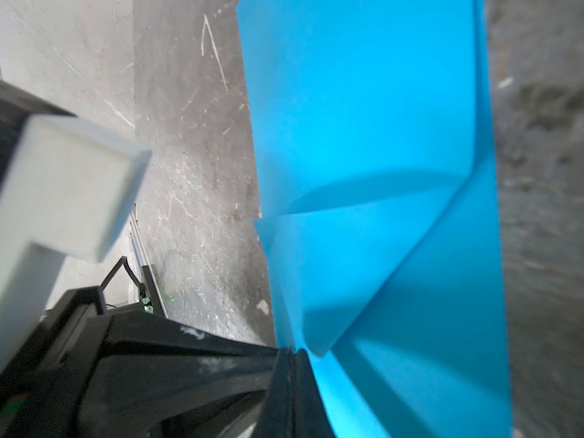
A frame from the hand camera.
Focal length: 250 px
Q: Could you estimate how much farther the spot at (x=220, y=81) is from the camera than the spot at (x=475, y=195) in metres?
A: Roughly 0.107 meters
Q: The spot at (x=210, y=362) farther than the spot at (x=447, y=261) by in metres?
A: Roughly 0.036 meters
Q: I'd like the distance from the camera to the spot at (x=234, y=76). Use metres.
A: Roughly 0.152 meters
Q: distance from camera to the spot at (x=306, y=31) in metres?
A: Roughly 0.092 meters
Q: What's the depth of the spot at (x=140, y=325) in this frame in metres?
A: Roughly 0.107 meters
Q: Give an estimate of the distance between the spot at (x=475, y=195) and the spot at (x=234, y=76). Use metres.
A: Roughly 0.144 meters
